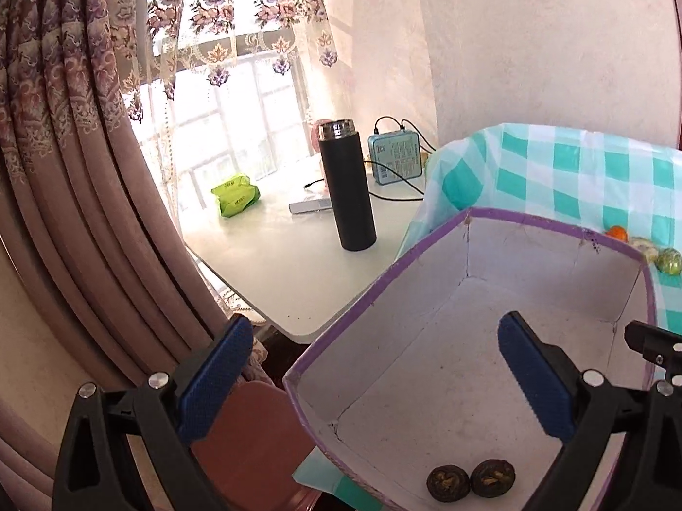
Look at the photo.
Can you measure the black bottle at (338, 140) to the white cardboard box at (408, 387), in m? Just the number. 0.346
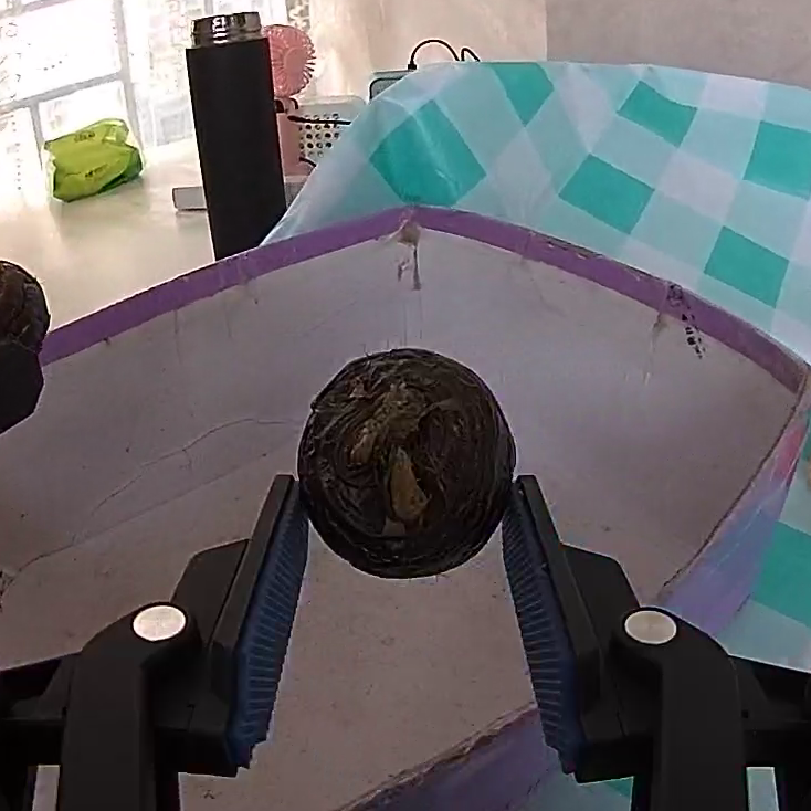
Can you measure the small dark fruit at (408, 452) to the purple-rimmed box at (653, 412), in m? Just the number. 0.225
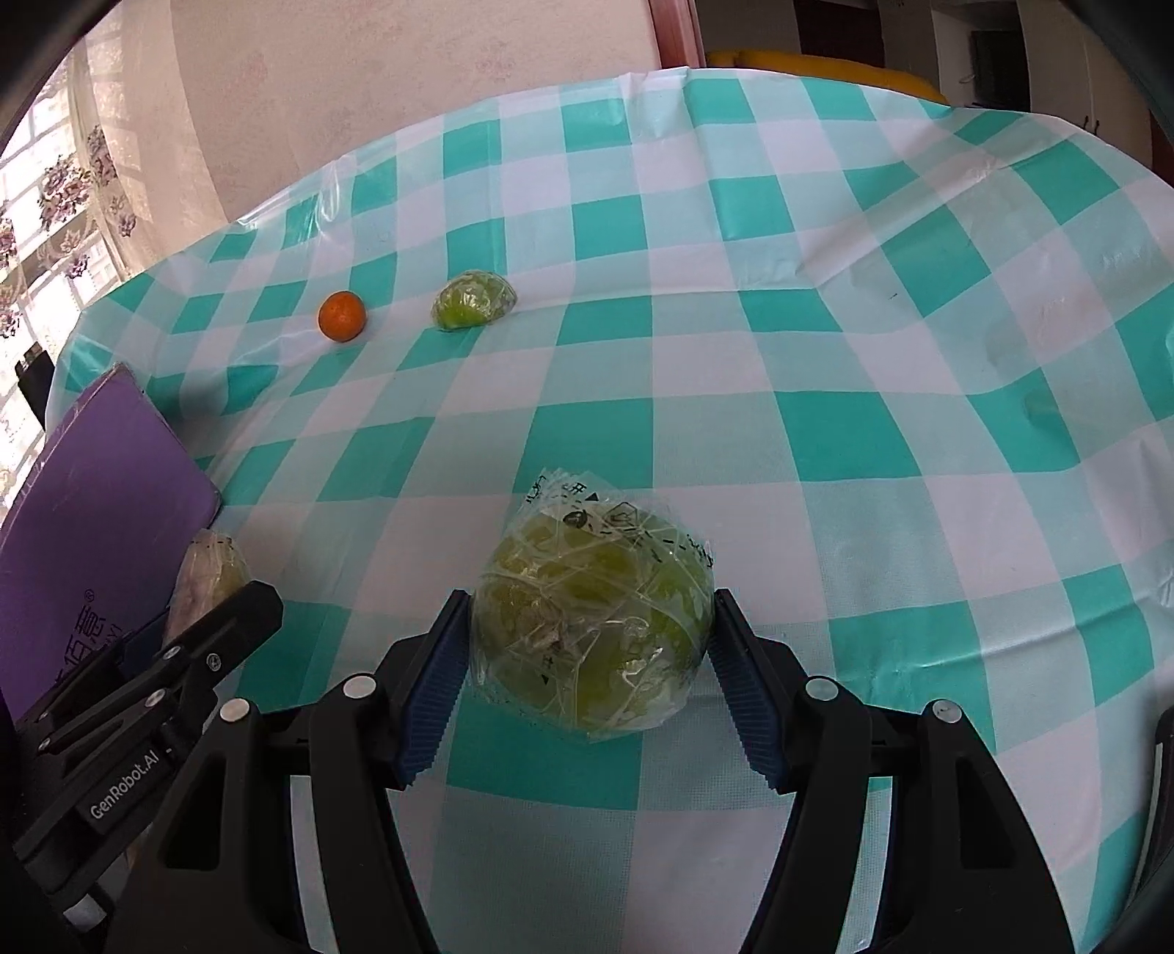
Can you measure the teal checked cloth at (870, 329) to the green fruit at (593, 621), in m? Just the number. 0.243
